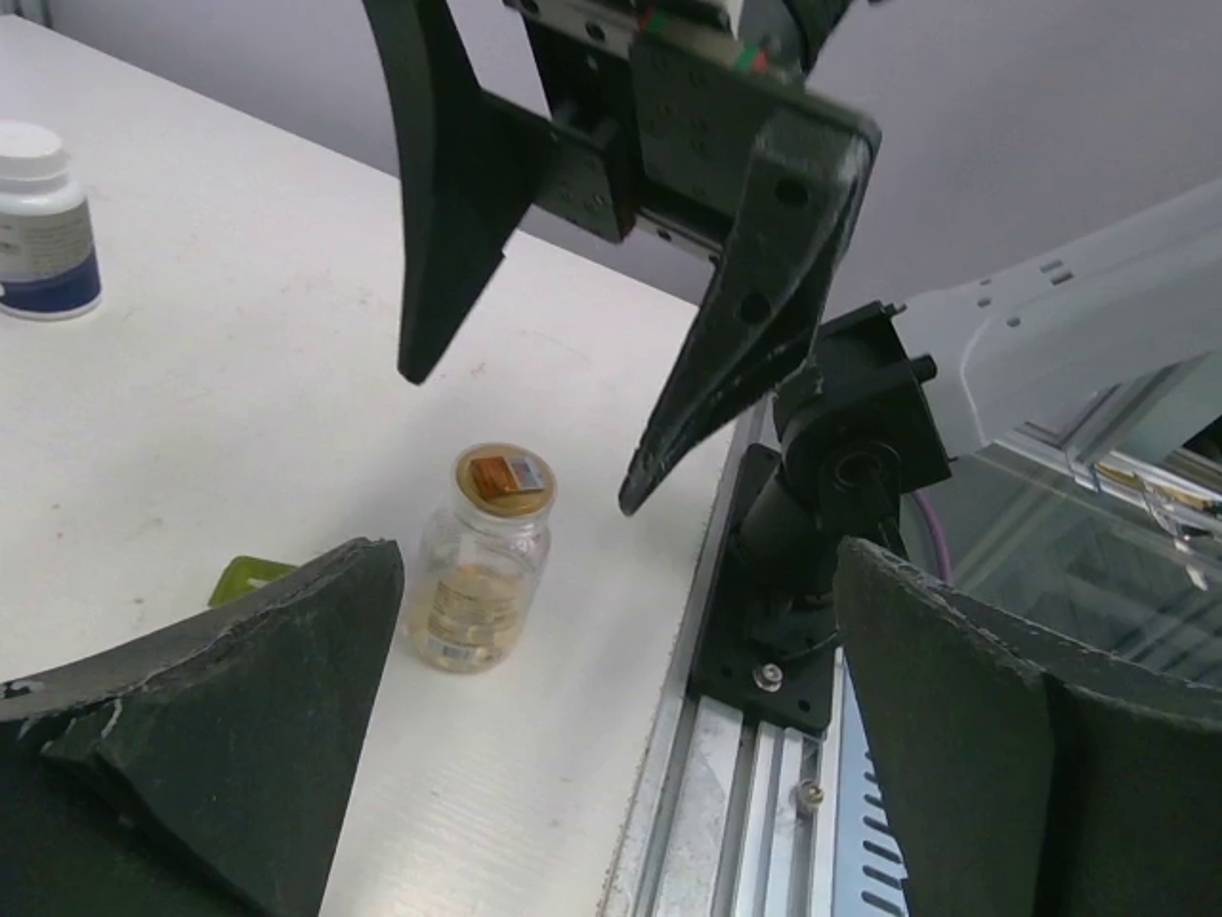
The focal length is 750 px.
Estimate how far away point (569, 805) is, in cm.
29.0
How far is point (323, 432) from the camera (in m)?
0.394
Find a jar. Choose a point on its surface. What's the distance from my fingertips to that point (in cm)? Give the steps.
Where the fingertips would meet: at (612, 557), depth ≈ 14.9 cm
Jar: at (485, 545), depth ≈ 27.1 cm
Ahead = object depth − fingertip depth = 27.1 − 14.9 = 12.2 cm
Right of the fingertips ≈ -4.6 cm
Down from the fingertips ≈ 1.1 cm
Distance = √(ahead² + right² + down²) = √(12.2² + (-4.6)² + 1.1²) = 13.1 cm
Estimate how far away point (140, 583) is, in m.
0.303
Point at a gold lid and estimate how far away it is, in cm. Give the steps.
Pixel: (506, 482)
Edge pixels: (457, 480), (554, 480)
Size in pixels = 554 − 457 = 97 px
True size ≈ 3.6 cm
Distance = focal length × true size ÷ size in pixels = 750 × 3.6 ÷ 97 = 27.8 cm
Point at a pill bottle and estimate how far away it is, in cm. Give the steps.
Pixel: (48, 262)
Edge pixels: (50, 130), (50, 319)
Size in pixels = 319 − 130 = 189 px
True size ≈ 9.4 cm
Distance = focal length × true size ÷ size in pixels = 750 × 9.4 ÷ 189 = 37.3 cm
